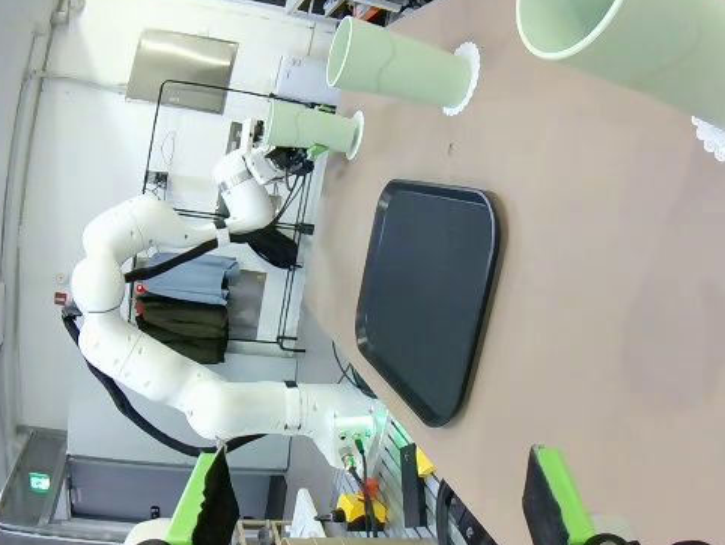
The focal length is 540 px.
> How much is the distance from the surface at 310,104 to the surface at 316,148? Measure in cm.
I get 333.6 centimetres.
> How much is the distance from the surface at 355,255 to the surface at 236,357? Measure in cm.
I get 370.8 centimetres.
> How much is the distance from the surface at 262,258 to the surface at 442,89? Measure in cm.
I get 374.8 centimetres.
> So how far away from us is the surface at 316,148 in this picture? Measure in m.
Maybe 1.034 metres.
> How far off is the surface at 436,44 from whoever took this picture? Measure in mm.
About 724 millimetres from the camera.
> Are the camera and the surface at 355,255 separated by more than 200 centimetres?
no
